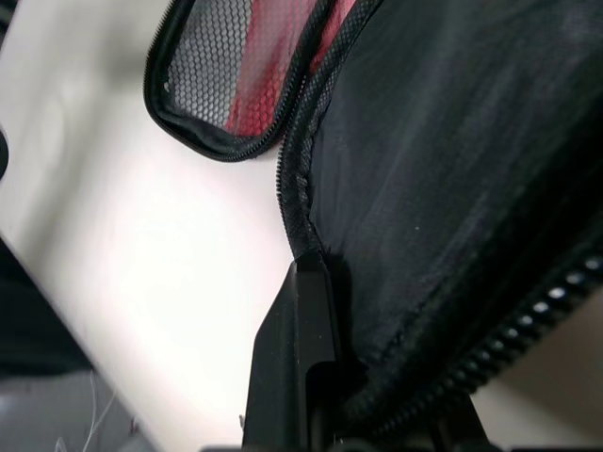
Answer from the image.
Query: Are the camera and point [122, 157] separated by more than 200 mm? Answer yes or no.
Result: Yes.
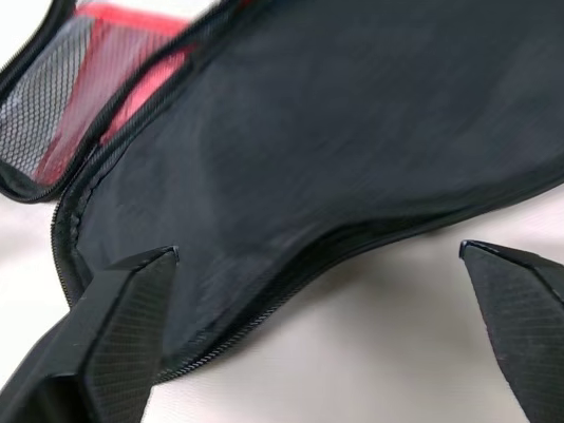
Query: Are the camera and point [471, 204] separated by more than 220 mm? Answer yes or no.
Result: No.
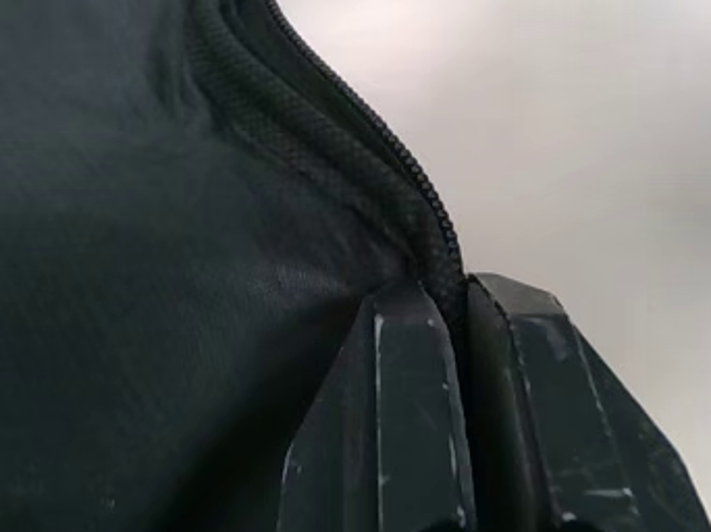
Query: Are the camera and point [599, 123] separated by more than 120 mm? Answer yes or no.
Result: Yes.
